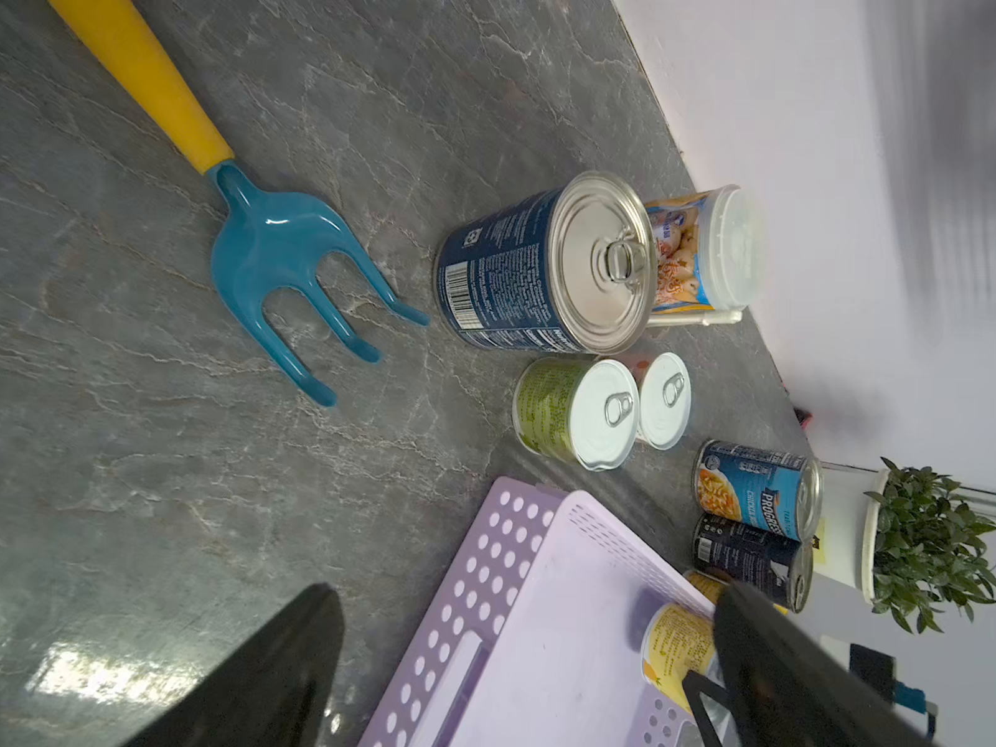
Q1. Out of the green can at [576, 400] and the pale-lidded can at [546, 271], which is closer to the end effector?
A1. The pale-lidded can

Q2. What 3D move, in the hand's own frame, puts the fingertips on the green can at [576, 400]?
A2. 0.036m right, 0.054m down, 0.174m forward

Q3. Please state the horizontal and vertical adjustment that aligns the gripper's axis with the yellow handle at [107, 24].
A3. 0.158m left, 0.125m up

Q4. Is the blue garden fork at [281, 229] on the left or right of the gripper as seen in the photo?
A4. Left

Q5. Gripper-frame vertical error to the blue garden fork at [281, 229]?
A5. 0.052m up

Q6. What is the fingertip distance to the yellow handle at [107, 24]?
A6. 0.244m

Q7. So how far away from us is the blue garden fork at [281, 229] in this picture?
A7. 0.207m

